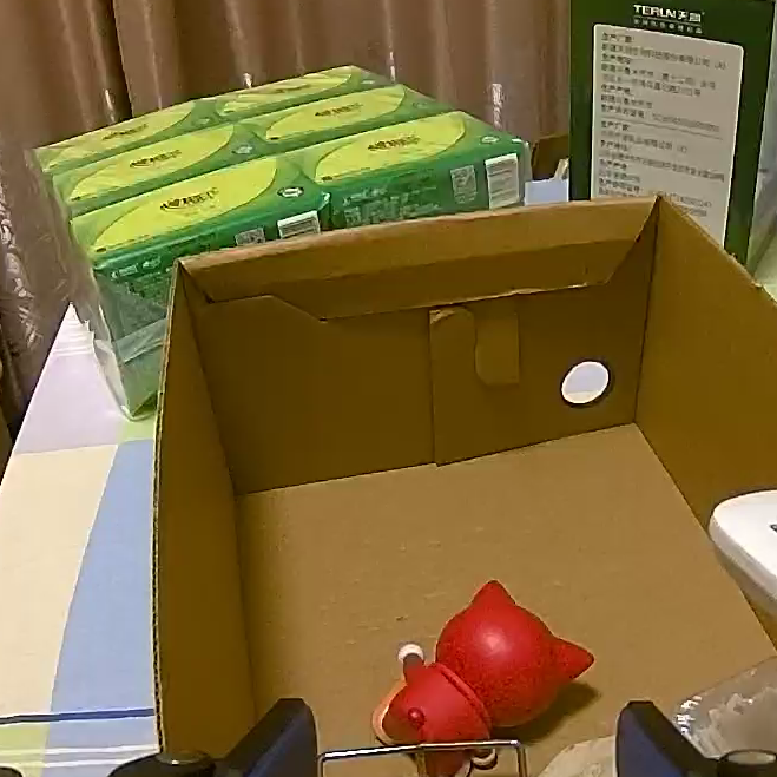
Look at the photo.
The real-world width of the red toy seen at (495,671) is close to 4.0 cm.
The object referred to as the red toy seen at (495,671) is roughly 6.0 cm long.
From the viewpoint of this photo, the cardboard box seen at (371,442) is 40.9 cm away.
